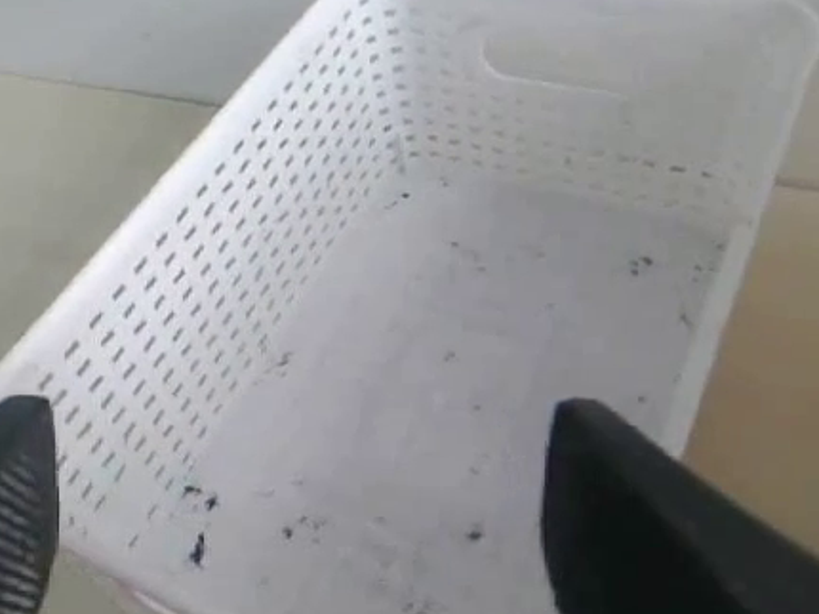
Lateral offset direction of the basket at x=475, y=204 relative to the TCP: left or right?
Right
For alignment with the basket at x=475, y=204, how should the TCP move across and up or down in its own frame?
0.069 m to the right, 0.050 m down
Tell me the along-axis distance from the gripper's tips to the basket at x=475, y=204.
About 0.228 m
